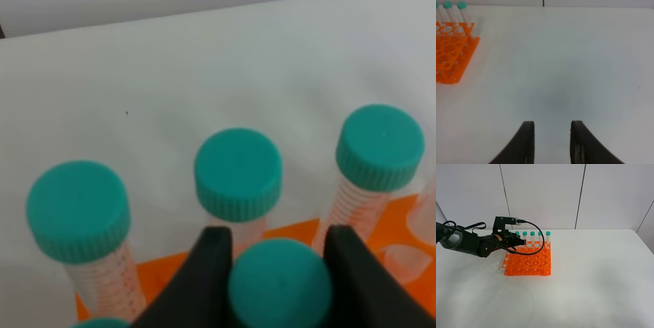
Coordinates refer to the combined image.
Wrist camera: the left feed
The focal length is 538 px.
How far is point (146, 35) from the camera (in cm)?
31.5
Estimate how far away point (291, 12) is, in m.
0.341
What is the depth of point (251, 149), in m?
0.121
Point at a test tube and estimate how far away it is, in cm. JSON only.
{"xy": [279, 291], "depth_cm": 10.2}
